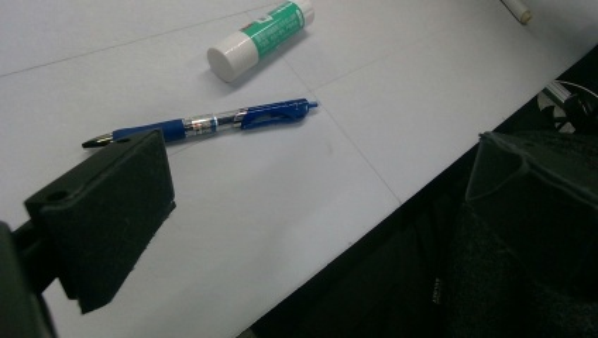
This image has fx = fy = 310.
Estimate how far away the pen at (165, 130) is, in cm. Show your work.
Real span: about 14.5 cm
Edges: (82, 143), (313, 108)
Apparent span = sqrt((313 - 82)^2 + (143 - 108)^2) = 234 px
Depth = focal length * real span / apparent span = 310 * 14.5 / 234 = 19.2 cm
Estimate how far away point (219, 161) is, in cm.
19.2
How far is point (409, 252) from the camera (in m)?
0.273
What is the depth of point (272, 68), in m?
0.236
